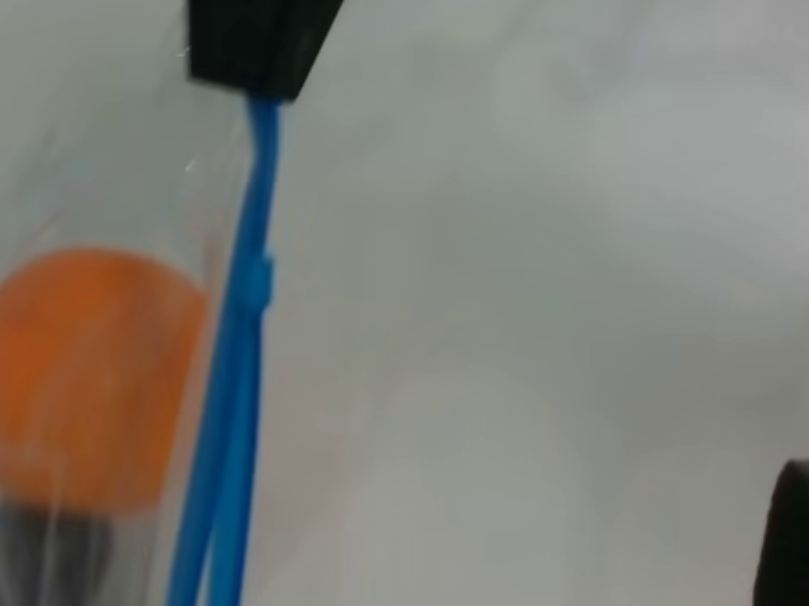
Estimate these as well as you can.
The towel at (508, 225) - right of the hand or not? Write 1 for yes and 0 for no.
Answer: towel not found
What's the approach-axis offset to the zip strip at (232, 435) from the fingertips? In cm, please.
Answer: roughly 22.9 cm
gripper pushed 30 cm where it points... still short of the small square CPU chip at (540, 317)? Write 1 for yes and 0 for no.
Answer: no small square CPU chip visible
